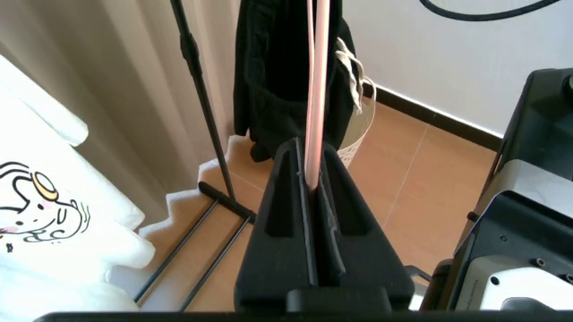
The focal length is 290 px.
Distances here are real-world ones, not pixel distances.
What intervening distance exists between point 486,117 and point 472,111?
0.218 feet

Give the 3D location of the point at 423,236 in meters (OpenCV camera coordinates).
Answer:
(0.561, 0.307, 1.188)

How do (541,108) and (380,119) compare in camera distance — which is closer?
(541,108)

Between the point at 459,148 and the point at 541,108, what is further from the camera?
the point at 459,148

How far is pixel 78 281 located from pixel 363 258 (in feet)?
2.217

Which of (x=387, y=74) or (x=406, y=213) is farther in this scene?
(x=387, y=74)

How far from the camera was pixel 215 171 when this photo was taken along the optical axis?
4.539ft

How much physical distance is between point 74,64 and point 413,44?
1278 mm

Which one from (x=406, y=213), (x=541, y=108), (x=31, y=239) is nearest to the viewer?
(x=541, y=108)

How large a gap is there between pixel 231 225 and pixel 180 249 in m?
0.215

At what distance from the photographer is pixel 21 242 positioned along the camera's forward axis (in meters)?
0.472

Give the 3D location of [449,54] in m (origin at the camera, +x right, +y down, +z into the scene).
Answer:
(0.706, -0.459, 1.258)

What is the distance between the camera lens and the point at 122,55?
694 mm

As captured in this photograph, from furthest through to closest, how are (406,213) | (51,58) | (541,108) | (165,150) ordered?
(406,213) → (165,150) → (51,58) → (541,108)

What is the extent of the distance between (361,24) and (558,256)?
4.331 feet

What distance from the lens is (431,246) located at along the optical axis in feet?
3.819

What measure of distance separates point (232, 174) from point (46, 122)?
87.5cm

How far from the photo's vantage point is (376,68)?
1.508 m

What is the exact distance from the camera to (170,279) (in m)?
1.089

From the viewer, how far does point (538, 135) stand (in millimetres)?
362

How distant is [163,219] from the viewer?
47.52 inches

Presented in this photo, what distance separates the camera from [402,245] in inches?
45.82

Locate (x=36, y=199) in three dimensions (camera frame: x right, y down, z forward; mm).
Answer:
(-382, 59, 446)
